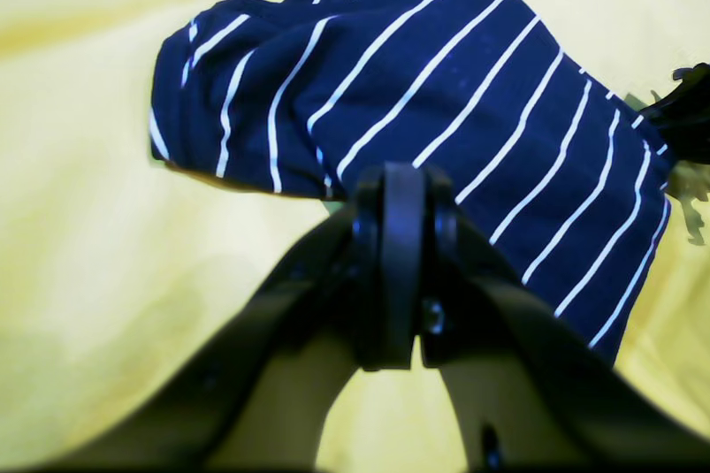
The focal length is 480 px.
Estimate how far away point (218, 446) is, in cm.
5.2
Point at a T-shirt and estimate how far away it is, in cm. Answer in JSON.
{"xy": [438, 108], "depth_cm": 28.8}
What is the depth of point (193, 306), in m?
0.20
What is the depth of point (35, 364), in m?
0.17
